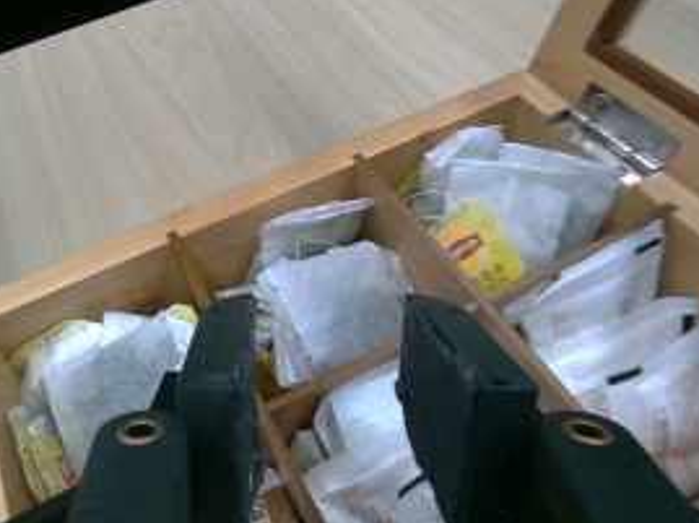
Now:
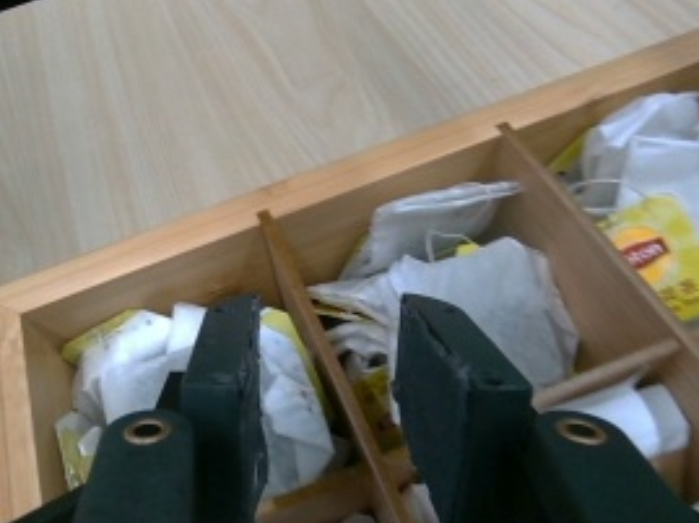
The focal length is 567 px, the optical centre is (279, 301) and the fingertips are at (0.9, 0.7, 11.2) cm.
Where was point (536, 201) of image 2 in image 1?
[386, 212]
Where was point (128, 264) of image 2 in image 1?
[64, 279]
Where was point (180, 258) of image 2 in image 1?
[107, 274]
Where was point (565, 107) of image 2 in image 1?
[403, 140]
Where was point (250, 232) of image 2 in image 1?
[162, 249]
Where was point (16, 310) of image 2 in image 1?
out of view
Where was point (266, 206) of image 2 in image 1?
[174, 228]
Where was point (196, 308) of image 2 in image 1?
[125, 314]
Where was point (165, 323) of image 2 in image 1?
[96, 328]
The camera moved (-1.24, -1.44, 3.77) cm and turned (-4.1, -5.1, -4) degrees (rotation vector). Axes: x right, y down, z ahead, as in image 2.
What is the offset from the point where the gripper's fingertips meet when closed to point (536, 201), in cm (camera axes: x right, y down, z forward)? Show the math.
Same point in image 1: (386, 212)
Lens distortion: small
Corrected for the turn = (386, 212) rotated by (4.1, 5.1, 4) degrees = (449, 177)
Disparity in x = 449 - 536 = -87 px
Pixels from centre = 449 - 279 = 170 px
Depth = (focal length * move right - pixels from centre * move ahead) / disparity = (567 * (-1.24) - 170 * 3.77) / (-87) = (-703.08 - 640.9) / (-87) = -1343.98 / (-87) = 15.4 cm
Right of the camera = (x - centre x) * depth / focal length = (536 - 279) * 15.4 / 567 = 7.0 cm
Down from the camera = (y - centre y) * depth / focal length = (201 - 301) * 15.4 / 567 = -2.7 cm
Offset = (right, down, depth) - fingertips = (7.0, -2.7, 15.4) - (0.9, 0.7, 11.2) = (6.1, -3.4, 4.2) cm
Is that point where the fingertips would close? no
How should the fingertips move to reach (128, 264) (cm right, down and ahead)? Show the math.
Same point in image 1: (64, 279)
Lens distortion: small
Corrected for the turn = (64, 279) rotated by (4.1, 5.1, 4) degrees = (122, 227)
Disparity in y = 227 - 264 = -37 px
Pixels from centre = 227 - 301 = -74 px
Depth = (focal length * move down - pixels from centre * move ahead) / disparity = (567 * (-1.44) - (-74) * 3.77) / (-37) = (-816.48 - (-278.98)) / (-37) = -537.5 / (-37) = 14.5 cm
Right of the camera = (x - centre x) * depth / focal length = (128 - 279) * 14.5 / 567 = -3.9 cm
Down from the camera = (y - centre y) * depth / focal length = (264 - 301) * 14.5 / 567 = -0.9 cm
Offset = (right, down, depth) - fingertips = (-3.9, -0.9, 14.5) - (0.9, 0.7, 11.2) = (-4.8, -1.6, 3.3) cm
Is that point where the fingertips would close? no
